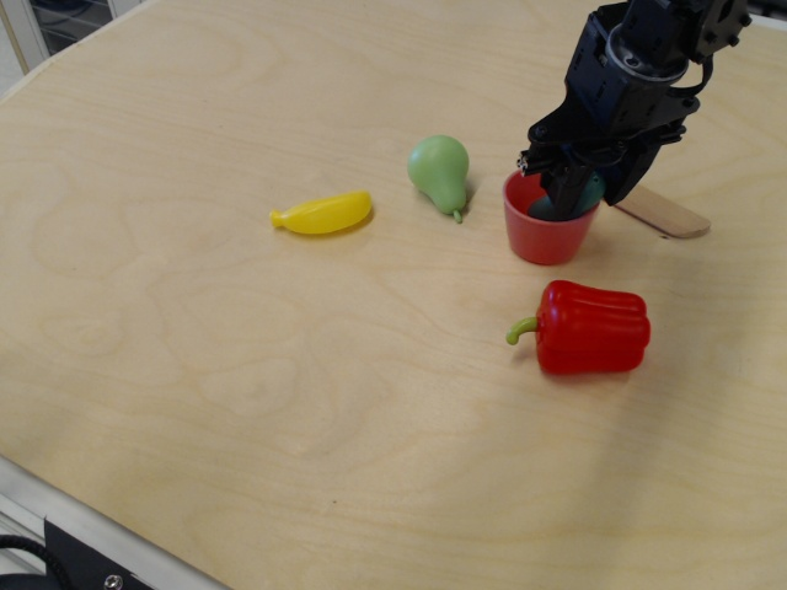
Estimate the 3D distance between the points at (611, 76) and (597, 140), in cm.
3.4
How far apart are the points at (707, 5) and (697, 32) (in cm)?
1.5
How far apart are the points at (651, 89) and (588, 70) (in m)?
0.035
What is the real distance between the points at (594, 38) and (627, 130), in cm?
5.0
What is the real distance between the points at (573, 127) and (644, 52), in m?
0.055
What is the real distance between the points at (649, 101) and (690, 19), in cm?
5.4
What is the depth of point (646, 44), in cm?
34.3
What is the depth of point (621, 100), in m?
0.366
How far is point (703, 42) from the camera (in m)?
0.331
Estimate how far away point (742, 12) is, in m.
0.331
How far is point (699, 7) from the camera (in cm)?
32.3
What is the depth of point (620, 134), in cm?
38.9
